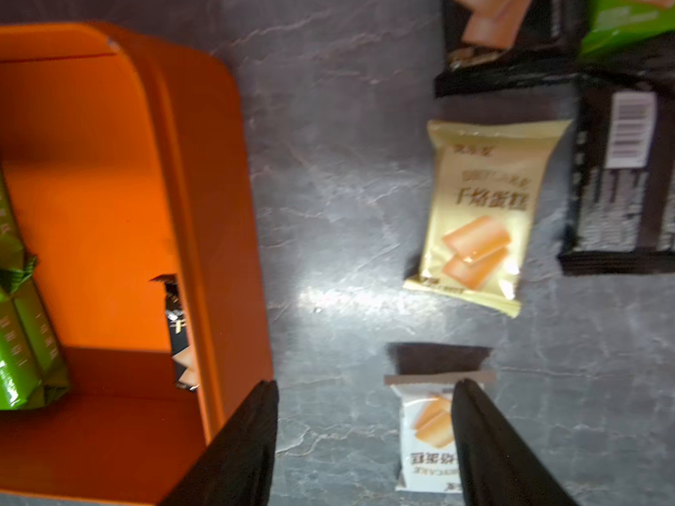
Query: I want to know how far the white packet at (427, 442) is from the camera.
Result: 0.178 m.
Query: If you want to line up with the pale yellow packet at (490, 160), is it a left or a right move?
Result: Right.
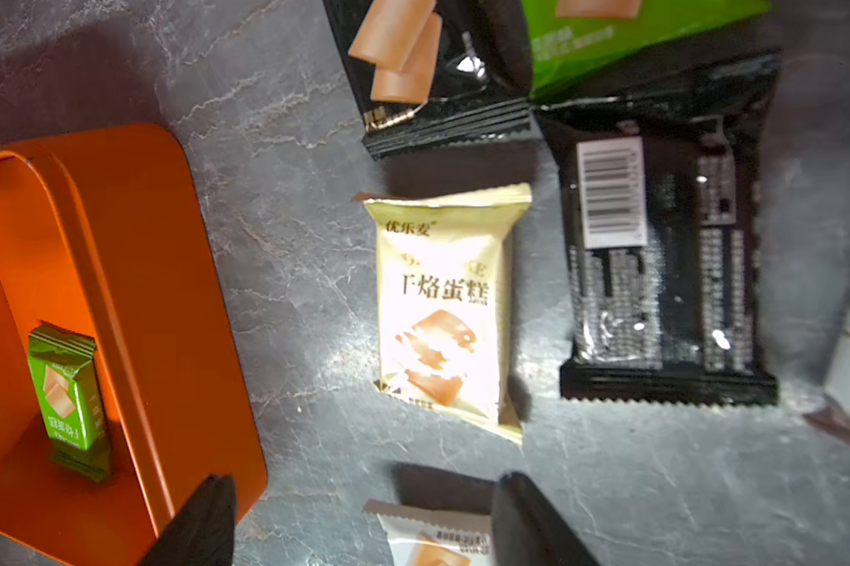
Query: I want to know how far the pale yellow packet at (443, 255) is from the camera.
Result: 0.157 m.
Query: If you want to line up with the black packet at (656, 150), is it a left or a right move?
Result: Right.
